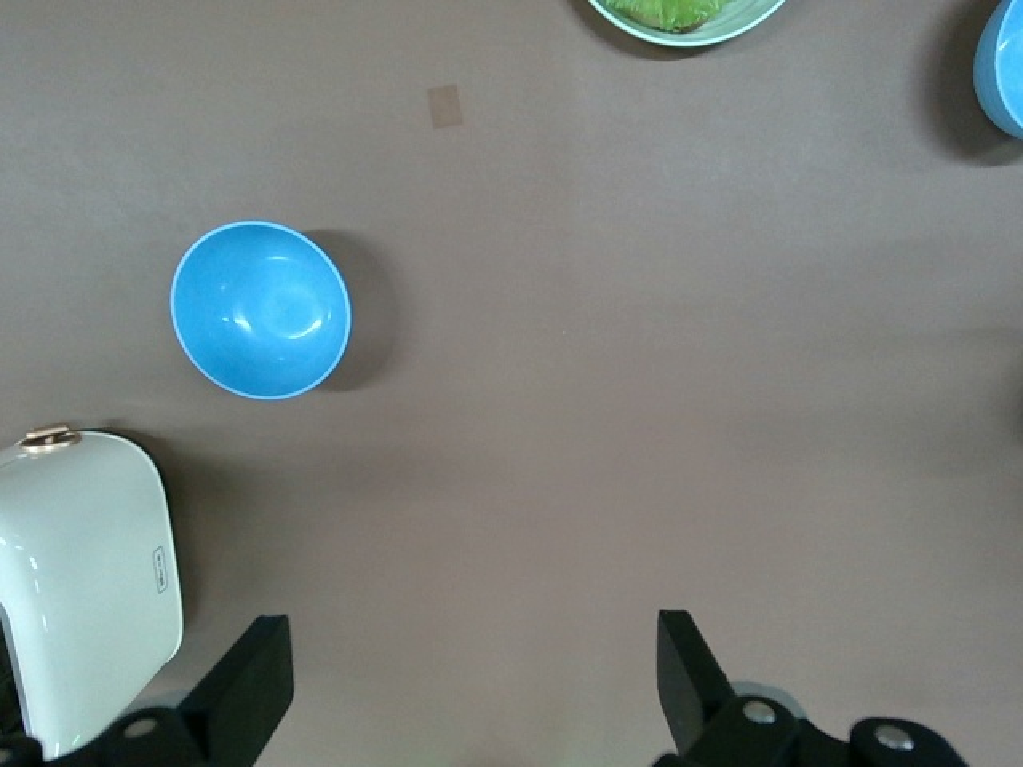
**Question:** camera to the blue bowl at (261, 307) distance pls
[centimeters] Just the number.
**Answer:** 50.8

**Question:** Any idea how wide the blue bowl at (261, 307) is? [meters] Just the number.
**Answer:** 0.136

